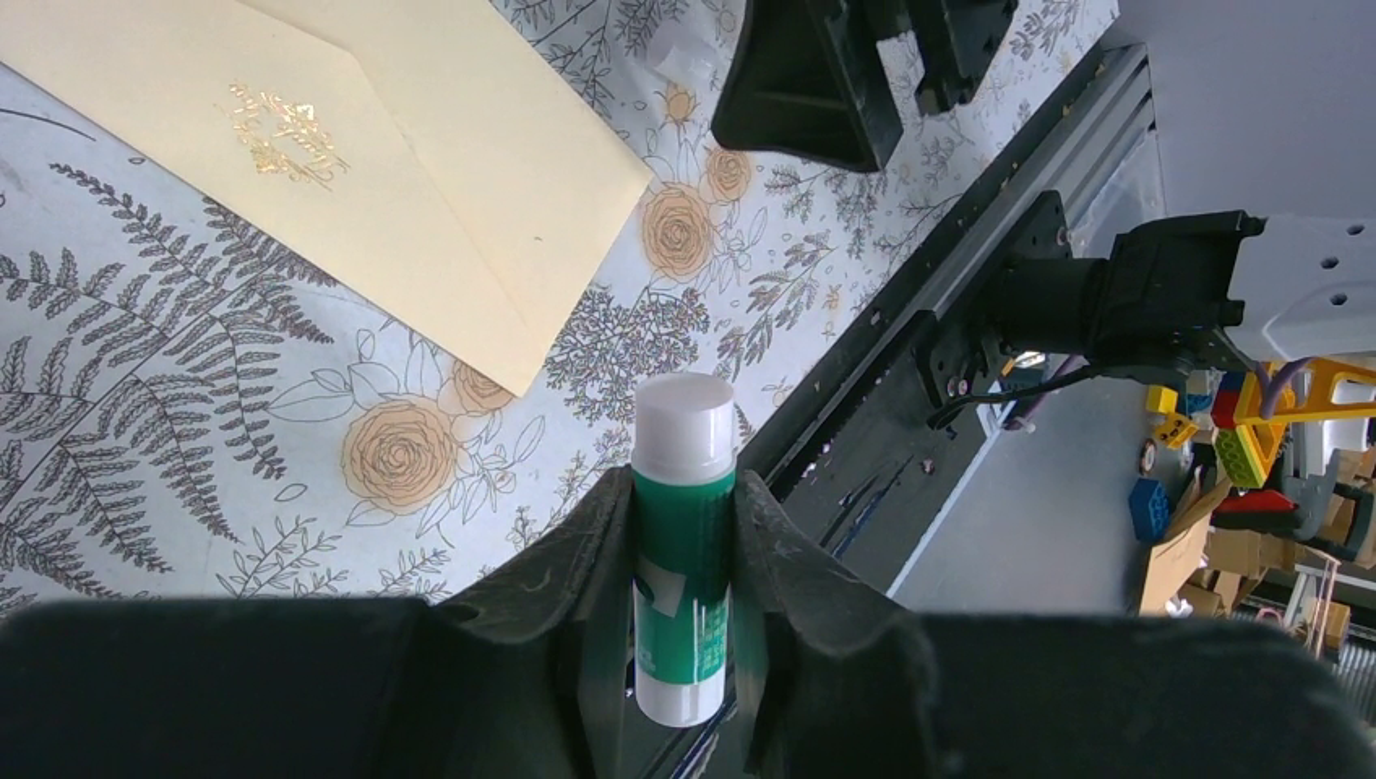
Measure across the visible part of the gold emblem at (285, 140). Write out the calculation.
Real span ≈ 2.1 cm
Endpoints: (277, 172), (295, 105)
Span in pixels = √((295 − 277)² + (172 − 105)²) = 69 px
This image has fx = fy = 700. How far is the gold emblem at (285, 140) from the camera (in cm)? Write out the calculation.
Distance from the camera = focal length × real span ÷ span in pixels = 700 × 2.1 ÷ 69 = 21.3 cm
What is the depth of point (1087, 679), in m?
0.031
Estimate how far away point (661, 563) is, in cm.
13.1
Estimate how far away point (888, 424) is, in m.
0.420
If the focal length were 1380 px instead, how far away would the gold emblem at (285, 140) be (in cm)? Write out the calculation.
Distance from the camera = focal length × real span ÷ span in pixels = 1380 × 2.1 ÷ 69 = 42.0 cm
